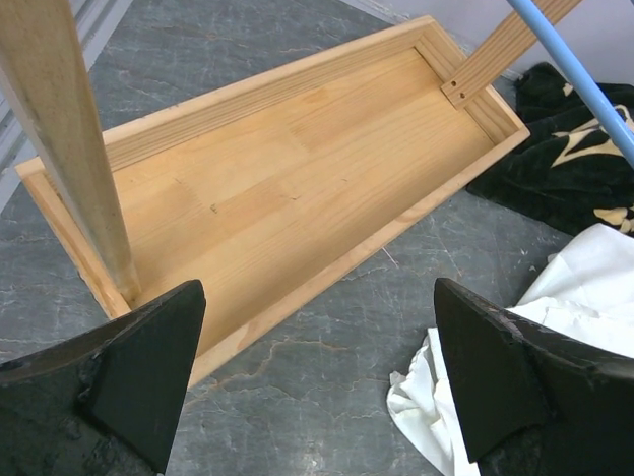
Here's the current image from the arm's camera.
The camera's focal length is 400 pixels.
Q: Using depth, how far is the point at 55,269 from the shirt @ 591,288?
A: 0.564 m.
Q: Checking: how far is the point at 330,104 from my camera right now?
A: 0.524 m.
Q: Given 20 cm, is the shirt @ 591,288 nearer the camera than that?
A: No.
